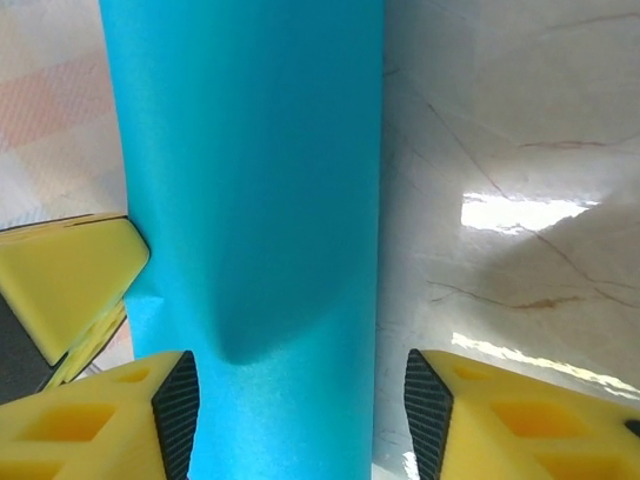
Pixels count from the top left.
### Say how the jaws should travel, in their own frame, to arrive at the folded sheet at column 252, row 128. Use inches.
left 0.4 in, up 1.7 in, forward 0.8 in

